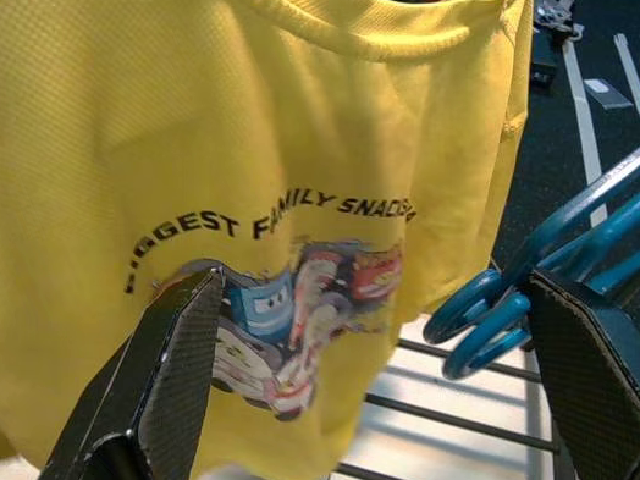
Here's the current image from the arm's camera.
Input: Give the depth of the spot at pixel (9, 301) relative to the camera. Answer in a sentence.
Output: The camera sees the spot at pixel (9, 301) at a depth of 210 mm.
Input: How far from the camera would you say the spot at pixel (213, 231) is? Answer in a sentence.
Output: From where the picture was taken, the spot at pixel (213, 231) is about 253 mm away.
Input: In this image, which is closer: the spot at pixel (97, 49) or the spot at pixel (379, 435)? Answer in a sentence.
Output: From the camera's viewpoint, the closer of the spot at pixel (97, 49) and the spot at pixel (379, 435) is the spot at pixel (97, 49).
